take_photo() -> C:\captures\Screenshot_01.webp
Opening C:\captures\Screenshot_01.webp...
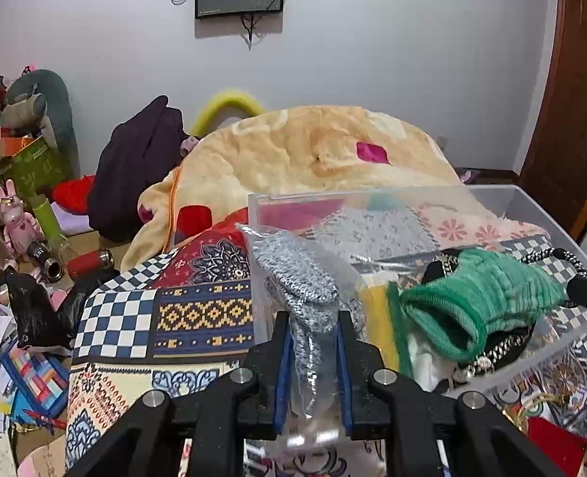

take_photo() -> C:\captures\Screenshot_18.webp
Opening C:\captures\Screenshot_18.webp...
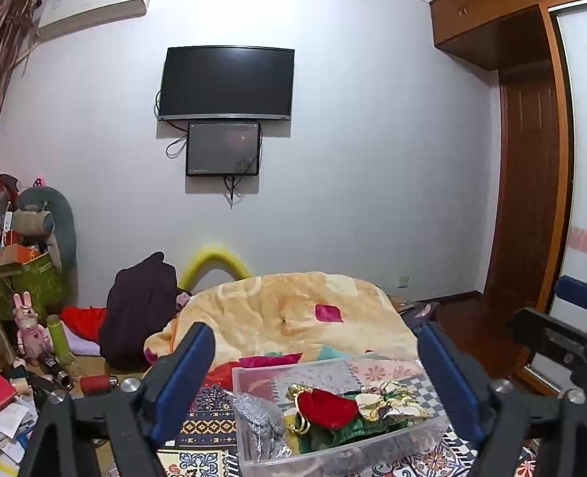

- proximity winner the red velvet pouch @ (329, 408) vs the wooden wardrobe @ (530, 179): the red velvet pouch
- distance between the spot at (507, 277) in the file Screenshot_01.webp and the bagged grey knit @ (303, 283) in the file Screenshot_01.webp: 4.9 inches
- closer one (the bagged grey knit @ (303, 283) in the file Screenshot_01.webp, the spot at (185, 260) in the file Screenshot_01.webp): the bagged grey knit @ (303, 283) in the file Screenshot_01.webp
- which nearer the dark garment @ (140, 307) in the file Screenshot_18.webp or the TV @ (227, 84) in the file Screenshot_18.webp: the dark garment
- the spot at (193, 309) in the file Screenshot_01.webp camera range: 8.8 inches
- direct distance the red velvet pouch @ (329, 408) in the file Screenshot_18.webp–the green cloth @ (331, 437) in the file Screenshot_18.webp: 1.3 inches
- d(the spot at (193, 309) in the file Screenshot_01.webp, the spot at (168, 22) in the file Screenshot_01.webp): 56.4 inches
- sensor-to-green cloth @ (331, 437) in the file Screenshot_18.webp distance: 10.2 inches
